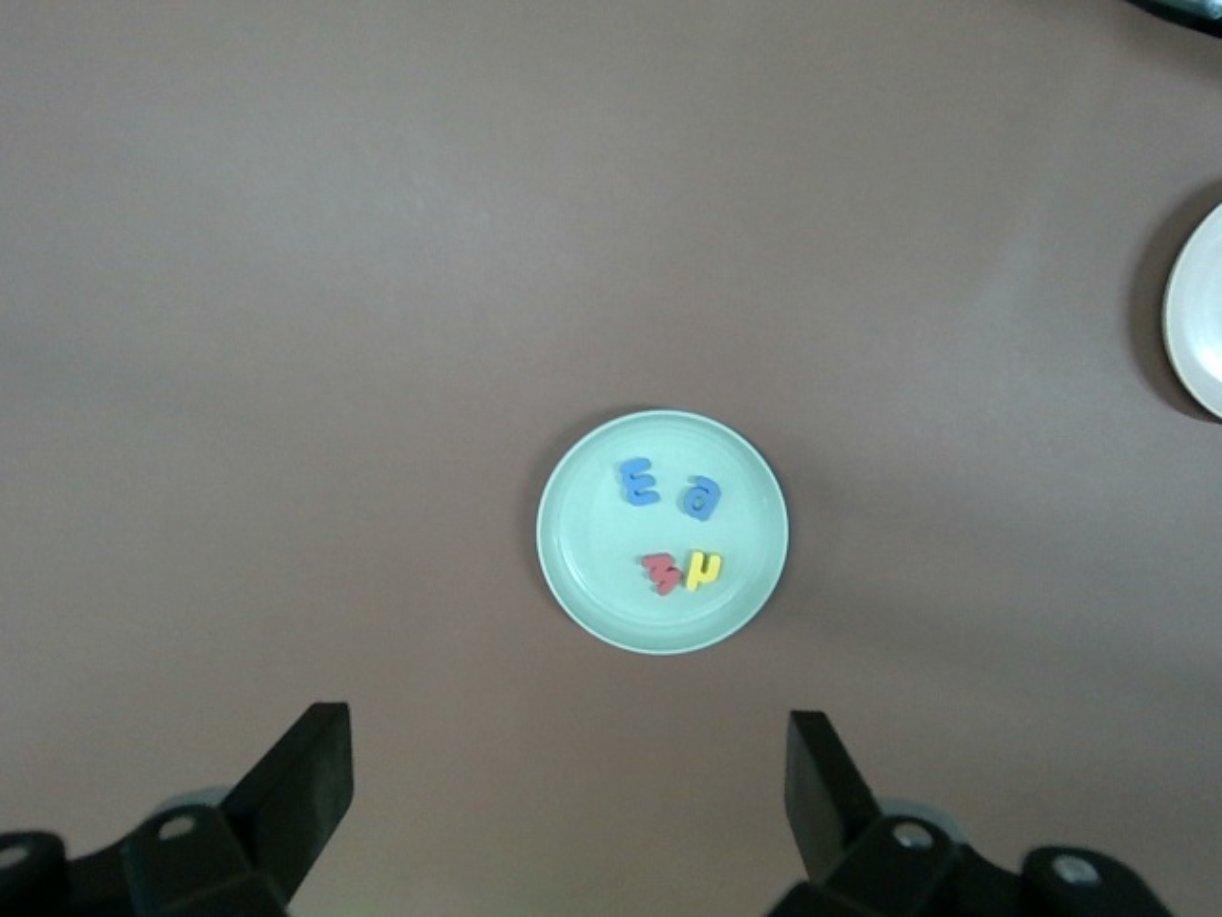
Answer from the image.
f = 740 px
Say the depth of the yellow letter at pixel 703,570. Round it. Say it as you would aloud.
Twenty-four inches
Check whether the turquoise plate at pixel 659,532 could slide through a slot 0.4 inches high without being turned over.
No
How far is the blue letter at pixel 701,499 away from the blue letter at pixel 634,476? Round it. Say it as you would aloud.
Two inches
